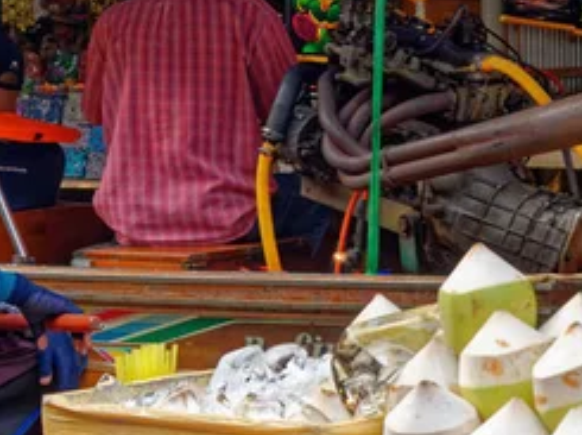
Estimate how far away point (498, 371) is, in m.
3.676
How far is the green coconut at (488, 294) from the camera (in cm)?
385.4
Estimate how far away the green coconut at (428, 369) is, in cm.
382.8
